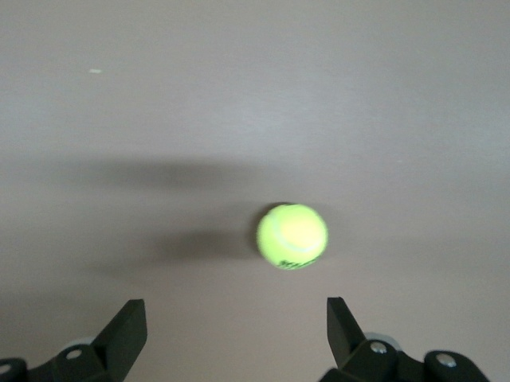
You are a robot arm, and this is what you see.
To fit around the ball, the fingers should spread 7.4 cm.
